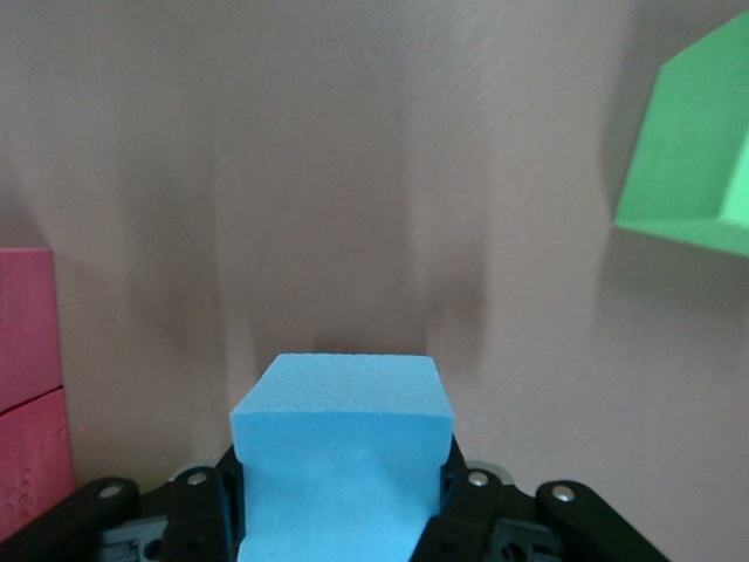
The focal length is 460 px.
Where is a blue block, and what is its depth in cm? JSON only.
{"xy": [344, 436], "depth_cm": 11.7}
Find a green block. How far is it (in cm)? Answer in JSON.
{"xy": [685, 193], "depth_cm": 13.7}
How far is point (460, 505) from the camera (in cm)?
10.2
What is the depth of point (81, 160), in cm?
18.1
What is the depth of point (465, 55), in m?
0.17
